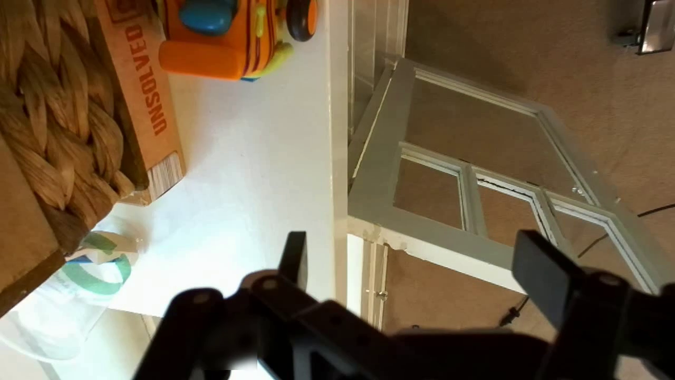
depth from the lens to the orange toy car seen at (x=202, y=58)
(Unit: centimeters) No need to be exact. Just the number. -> 21
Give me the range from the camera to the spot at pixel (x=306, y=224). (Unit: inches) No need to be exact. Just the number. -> 13
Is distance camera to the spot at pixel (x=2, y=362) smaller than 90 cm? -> Yep
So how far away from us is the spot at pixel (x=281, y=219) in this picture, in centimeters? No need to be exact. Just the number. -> 33
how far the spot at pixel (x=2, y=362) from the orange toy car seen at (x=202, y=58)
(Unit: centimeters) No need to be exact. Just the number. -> 58
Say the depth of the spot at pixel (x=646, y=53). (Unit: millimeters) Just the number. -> 1057
